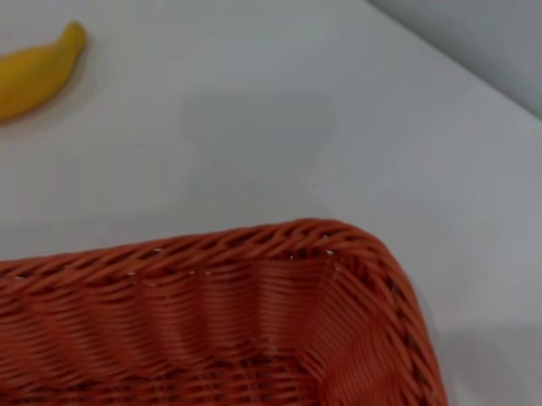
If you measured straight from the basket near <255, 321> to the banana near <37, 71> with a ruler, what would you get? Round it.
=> 25 cm.
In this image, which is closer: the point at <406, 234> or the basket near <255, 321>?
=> The basket near <255, 321>.
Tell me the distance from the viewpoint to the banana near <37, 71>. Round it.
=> 38 cm.
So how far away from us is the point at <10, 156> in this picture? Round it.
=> 37 cm.
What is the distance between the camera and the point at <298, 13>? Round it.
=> 44 cm.
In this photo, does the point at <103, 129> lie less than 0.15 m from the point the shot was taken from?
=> No.
